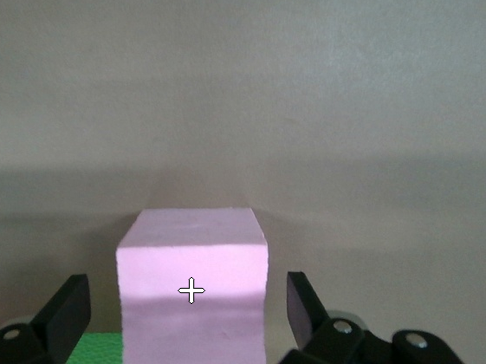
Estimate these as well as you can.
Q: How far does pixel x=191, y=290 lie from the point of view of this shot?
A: Approximately 12.9 cm.
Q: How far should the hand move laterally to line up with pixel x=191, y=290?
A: Close to 0.3 cm right.
